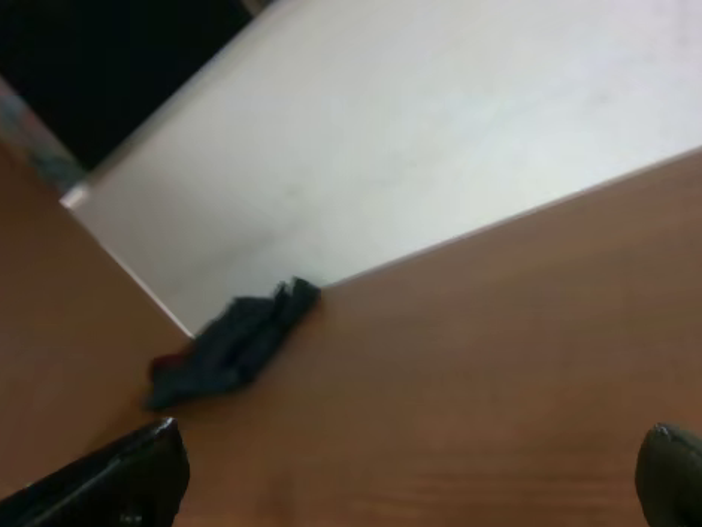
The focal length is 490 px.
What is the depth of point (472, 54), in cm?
56.2
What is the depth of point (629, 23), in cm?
49.6
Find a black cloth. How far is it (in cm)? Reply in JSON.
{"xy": [226, 357], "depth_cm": 73.5}
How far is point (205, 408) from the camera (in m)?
0.71
